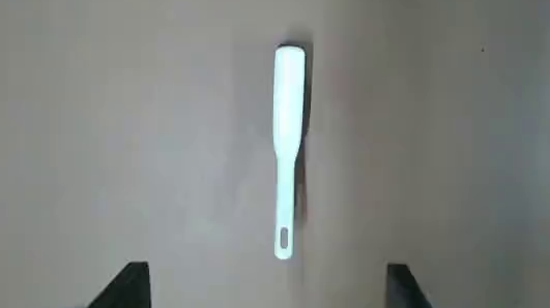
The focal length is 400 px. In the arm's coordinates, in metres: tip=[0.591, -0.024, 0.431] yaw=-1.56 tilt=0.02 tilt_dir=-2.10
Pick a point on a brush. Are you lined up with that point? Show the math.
Brush: at (287, 147)
Where the gripper would land: (284, 138)
Error right in the picture ~ 0.004 m
Error up in the picture ~ -0.012 m
Picture right, in the arm's axes = (cos(yaw), sin(yaw)) = (cos(-1.56), sin(-1.56)) = (0.011, -1.000)
Picture up, in the arm's axes = (-sin(yaw), cos(yaw)) = (1.000, 0.011)
Move = error right * picture right + error up * picture up = 0.004 * (0.011, -1.000) + (-0.012) * (1.000, 0.011) = (-0.012, -0.004) m
Target = tip + move = (0.591, -0.024) + (-0.012, -0.004) = (0.579, -0.028) m
Distance to move = sqrt((-0.012)**2 + (-0.004)**2) = 0.013 m
Lined up (within 0.02 m)? 0.013 < 0.02, so yes
